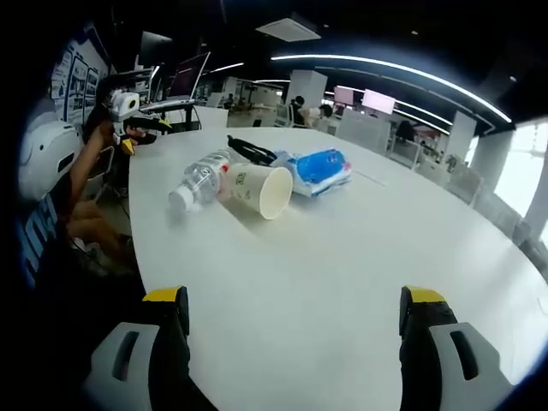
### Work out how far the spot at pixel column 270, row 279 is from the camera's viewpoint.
Maybe 0.17 meters.

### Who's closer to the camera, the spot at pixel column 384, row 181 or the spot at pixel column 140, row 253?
The spot at pixel column 140, row 253 is closer.

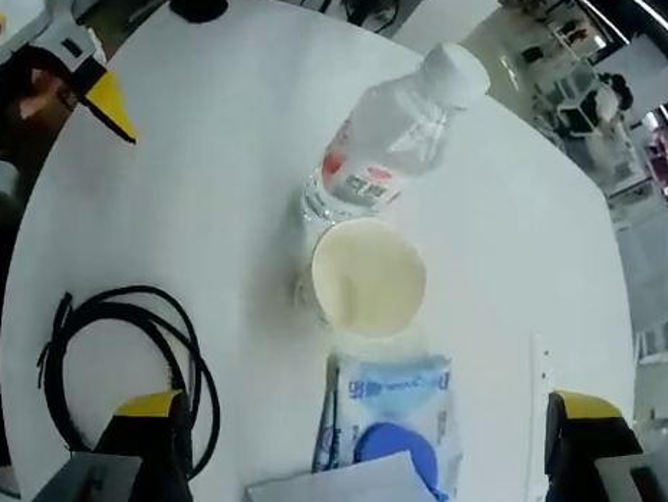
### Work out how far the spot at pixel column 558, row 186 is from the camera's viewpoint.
Maybe 0.50 meters.

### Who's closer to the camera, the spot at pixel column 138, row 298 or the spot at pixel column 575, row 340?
The spot at pixel column 138, row 298 is closer.

